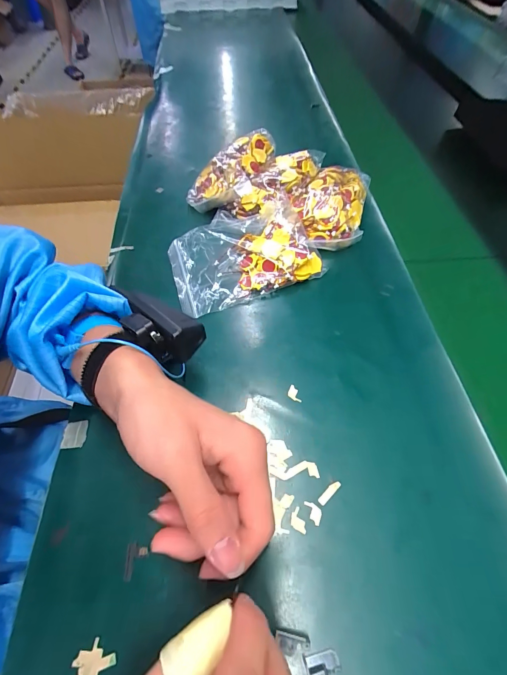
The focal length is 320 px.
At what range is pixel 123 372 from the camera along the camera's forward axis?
21.7 centimetres

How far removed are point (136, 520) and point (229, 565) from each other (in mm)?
118

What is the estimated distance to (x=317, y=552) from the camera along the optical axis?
231mm

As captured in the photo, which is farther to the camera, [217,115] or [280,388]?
[217,115]

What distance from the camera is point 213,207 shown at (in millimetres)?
438

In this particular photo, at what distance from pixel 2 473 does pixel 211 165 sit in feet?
1.465

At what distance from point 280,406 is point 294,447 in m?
0.039

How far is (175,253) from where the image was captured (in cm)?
39.4

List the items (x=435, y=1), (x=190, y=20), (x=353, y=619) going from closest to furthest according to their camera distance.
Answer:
(x=353, y=619) < (x=190, y=20) < (x=435, y=1)

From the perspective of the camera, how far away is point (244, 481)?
0.178m

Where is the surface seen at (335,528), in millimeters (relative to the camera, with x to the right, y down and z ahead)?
(61, 141, 239)

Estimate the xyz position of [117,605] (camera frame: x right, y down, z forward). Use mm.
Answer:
(-91, 180, 217)

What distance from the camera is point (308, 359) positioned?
32.0 centimetres

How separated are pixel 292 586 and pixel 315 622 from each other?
0.075 ft

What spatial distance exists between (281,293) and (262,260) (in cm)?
4.3

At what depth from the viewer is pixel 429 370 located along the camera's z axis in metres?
0.302

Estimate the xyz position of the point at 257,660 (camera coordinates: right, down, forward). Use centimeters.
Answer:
(0.2, 12.8, 12.7)

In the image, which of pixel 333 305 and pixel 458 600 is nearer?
pixel 458 600

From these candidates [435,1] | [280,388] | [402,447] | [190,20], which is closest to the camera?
[402,447]

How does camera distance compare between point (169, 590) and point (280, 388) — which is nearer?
point (169, 590)

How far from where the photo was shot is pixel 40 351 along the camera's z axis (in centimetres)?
24.3

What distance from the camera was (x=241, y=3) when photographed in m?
0.913

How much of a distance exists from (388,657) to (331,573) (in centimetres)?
5.1
